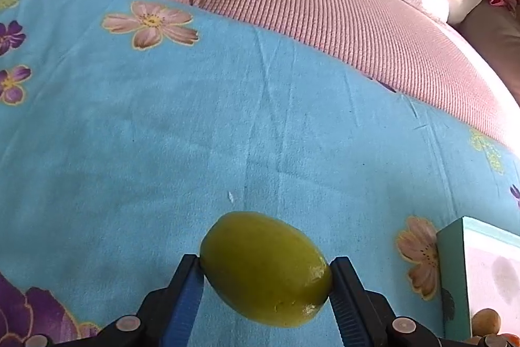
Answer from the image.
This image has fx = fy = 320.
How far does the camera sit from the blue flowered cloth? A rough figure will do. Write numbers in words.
sixteen centimetres
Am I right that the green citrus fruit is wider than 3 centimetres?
yes
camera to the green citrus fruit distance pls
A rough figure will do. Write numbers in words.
ten centimetres
